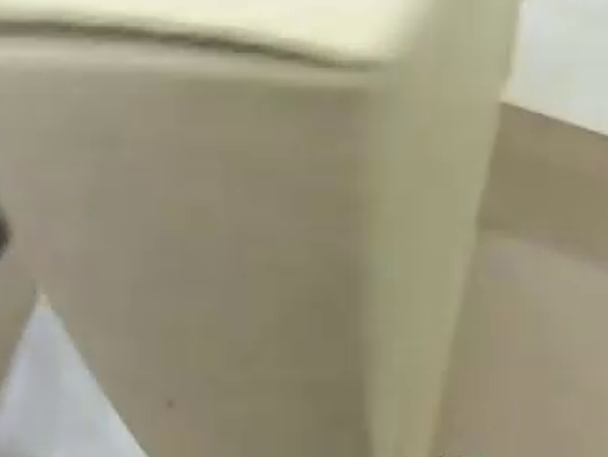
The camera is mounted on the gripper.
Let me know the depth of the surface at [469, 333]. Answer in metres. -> about 0.428 m
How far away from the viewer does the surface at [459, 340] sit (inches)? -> about 16.7 in
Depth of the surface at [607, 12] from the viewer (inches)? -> about 18.7 in
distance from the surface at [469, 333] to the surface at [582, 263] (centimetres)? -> about 11.2 cm
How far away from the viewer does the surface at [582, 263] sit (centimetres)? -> about 46.8 cm
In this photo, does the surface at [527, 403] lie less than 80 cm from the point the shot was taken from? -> yes
